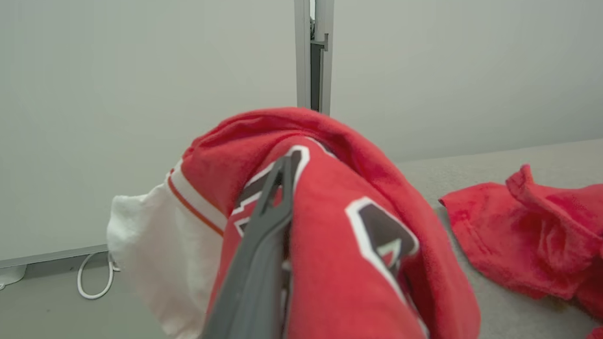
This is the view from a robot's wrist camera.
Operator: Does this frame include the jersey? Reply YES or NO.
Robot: YES.
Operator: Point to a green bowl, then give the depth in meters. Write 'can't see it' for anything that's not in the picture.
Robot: can't see it
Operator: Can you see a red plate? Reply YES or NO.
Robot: NO.
